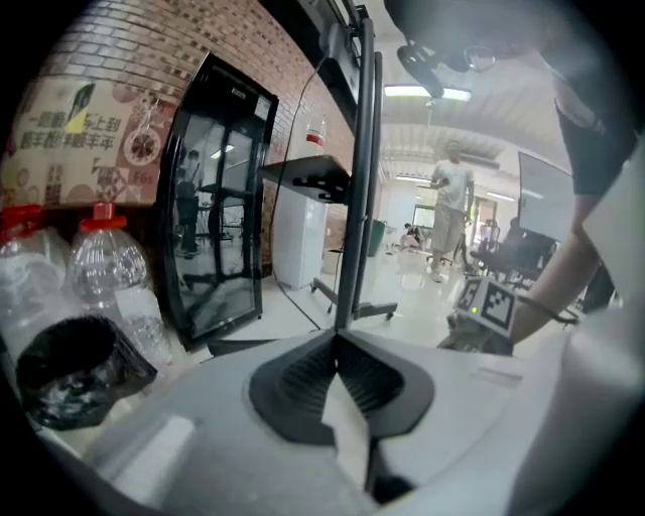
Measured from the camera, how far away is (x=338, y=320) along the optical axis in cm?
46.5

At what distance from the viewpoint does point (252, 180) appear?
1.672 feet

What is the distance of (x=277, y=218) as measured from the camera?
3.367 ft

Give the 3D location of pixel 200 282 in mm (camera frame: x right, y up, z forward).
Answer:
(-431, -92, 414)

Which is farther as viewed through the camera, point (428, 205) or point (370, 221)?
point (428, 205)

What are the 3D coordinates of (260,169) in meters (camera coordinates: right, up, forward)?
(-0.176, 0.219, 0.339)

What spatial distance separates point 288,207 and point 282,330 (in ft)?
2.45

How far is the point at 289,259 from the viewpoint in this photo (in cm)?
104.2

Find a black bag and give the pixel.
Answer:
[69, 368]

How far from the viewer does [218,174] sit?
1.296ft

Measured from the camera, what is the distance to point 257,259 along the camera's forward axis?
60.6 centimetres

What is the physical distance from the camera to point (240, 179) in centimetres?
46.8

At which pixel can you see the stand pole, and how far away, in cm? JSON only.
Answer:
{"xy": [355, 202], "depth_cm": 38.1}

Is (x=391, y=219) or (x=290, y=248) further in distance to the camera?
(x=391, y=219)

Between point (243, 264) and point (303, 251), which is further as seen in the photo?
point (303, 251)

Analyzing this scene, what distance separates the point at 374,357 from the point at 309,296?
3.137 ft

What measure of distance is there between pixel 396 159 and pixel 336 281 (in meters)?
4.32

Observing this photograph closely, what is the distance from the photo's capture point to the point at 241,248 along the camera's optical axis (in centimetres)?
54.0

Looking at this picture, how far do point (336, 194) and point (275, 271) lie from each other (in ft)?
2.73
